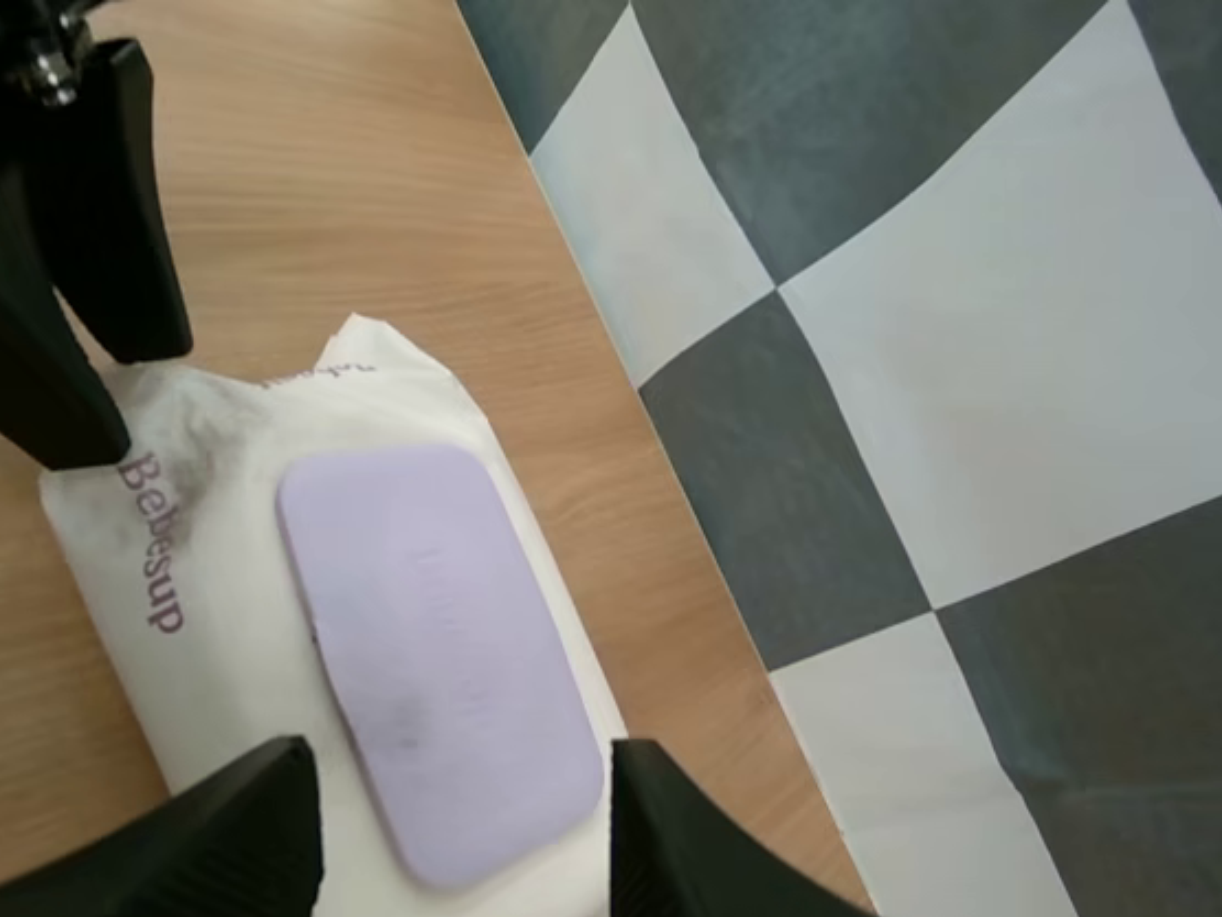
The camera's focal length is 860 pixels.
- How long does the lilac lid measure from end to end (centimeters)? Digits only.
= 10.8
